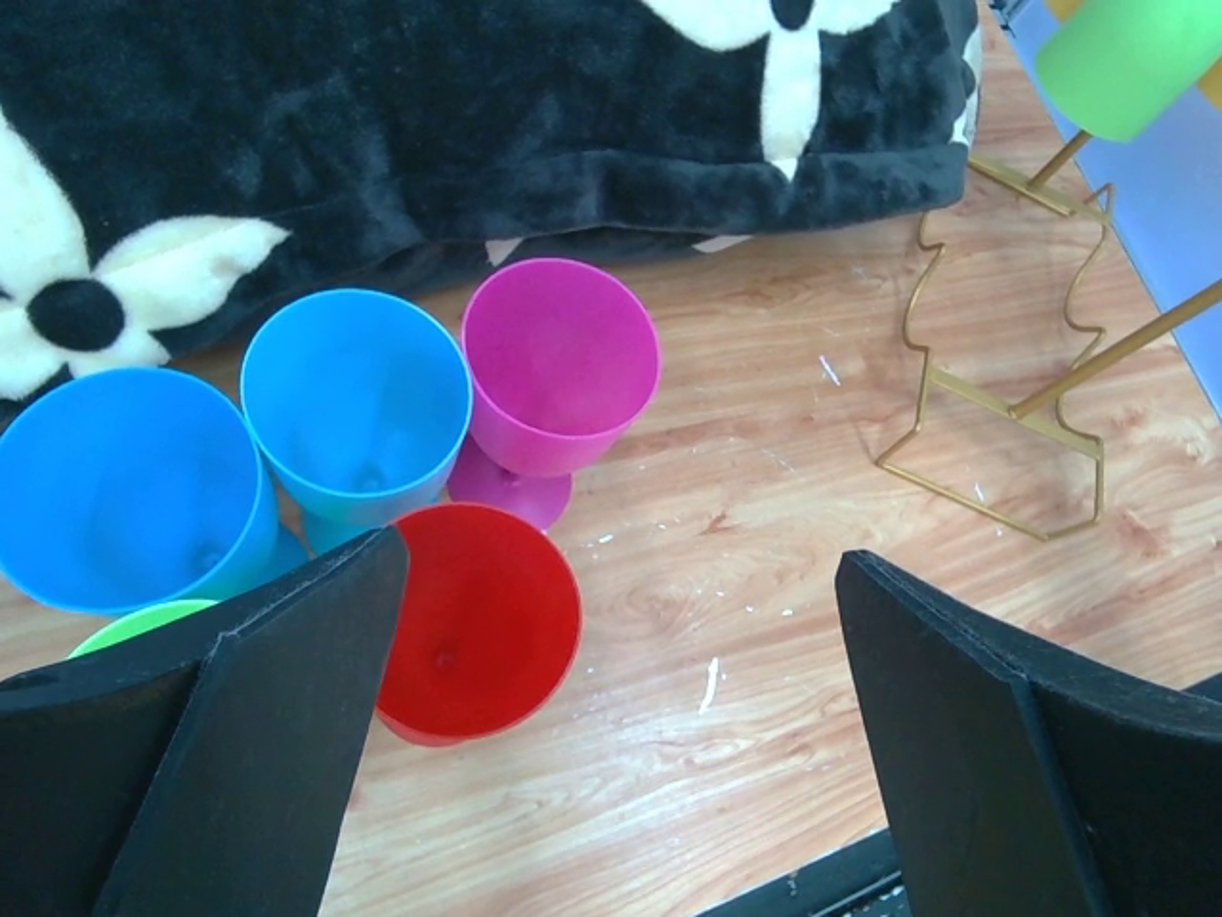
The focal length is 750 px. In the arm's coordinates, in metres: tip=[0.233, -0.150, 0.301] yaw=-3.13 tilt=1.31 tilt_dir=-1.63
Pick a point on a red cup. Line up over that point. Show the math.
Red cup: pixel (489, 616)
Where the gripper would land: (510, 674)
Gap right in the image ~ -0.008 m
Gap up in the image ~ 0.030 m
Image right, in the arm's axes = (cos(yaw), sin(yaw)) = (cos(-3.13), sin(-3.13)) = (-1.000, -0.012)
Image up, in the arm's axes = (-sin(yaw), cos(yaw)) = (0.012, -1.000)
Move = gap right * image right + gap up * image up = -0.008 * (-1.000, -0.012) + 0.030 * (0.012, -1.000) = (0.008, -0.030) m
Target = tip + move = (0.233, -0.150) + (0.008, -0.030) = (0.241, -0.180) m
Length of the move = sqrt(0.008**2 + (-0.030)**2) = 0.031 m
Lined up already (within 0.02 m)? 0.031 >= 0.02, so no
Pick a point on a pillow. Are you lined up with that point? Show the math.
Pillow: pixel (214, 161)
Where the gripper would land: (510, 674)
Gap right in the image ~ -0.142 m
Gap up in the image ~ 0.183 m
Image right, in the arm's axes = (cos(yaw), sin(yaw)) = (cos(-3.13), sin(-3.13)) = (-1.000, -0.012)
Image up, in the arm's axes = (-sin(yaw), cos(yaw)) = (0.012, -1.000)
Move = gap right * image right + gap up * image up = -0.142 * (-1.000, -0.012) + 0.183 * (0.012, -1.000) = (0.144, -0.181) m
Target = tip + move = (0.233, -0.150) + (0.144, -0.181) = (0.377, -0.331) m
Length of the move = sqrt(0.144**2 + (-0.181)**2) = 0.231 m
Lined up (within 0.02 m)? 0.231 >= 0.02, so no
